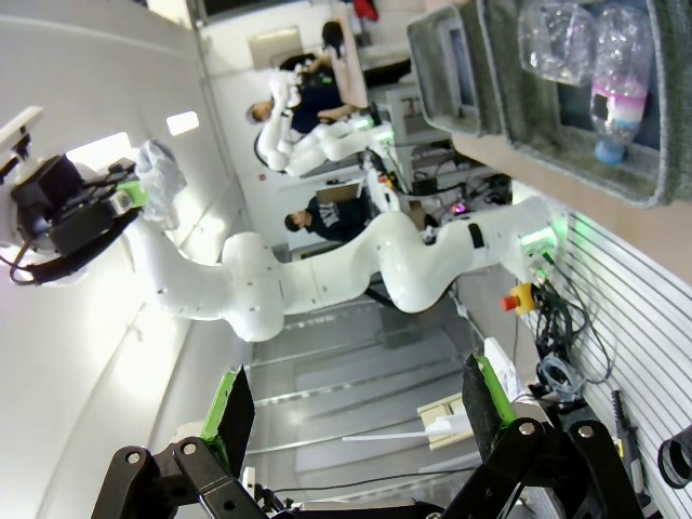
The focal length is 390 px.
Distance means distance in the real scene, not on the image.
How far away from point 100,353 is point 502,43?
223.1cm

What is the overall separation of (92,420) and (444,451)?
270.1 cm

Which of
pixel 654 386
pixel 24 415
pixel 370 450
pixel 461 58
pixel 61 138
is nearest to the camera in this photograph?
pixel 654 386

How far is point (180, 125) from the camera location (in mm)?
3721

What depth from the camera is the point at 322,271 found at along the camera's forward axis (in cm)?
80.1

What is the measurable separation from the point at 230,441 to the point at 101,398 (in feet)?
7.033

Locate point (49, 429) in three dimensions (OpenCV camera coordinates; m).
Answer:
(-1.338, 0.725, 1.320)

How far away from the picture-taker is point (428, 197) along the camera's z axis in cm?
239.7

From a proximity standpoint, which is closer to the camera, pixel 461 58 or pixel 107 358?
pixel 461 58

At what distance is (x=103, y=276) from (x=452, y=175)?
220.8cm

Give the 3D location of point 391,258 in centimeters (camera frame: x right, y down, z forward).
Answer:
(9.5, -2.1, 78.7)

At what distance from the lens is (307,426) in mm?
3554

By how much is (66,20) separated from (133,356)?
2.414 metres

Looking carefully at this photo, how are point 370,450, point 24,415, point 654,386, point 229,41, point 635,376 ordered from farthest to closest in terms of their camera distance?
1. point 229,41
2. point 370,450
3. point 24,415
4. point 635,376
5. point 654,386

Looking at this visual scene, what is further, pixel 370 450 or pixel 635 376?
pixel 370 450

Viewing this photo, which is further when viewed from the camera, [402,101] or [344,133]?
[344,133]

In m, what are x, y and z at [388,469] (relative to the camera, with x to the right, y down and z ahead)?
(0.374, 1.696, 3.043)

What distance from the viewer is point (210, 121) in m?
4.716

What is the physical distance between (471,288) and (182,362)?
9.251 ft

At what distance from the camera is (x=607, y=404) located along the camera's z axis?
2.198ft

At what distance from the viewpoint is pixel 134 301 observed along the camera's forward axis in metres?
2.300

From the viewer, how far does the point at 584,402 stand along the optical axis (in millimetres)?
766

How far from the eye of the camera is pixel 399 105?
204.0 centimetres
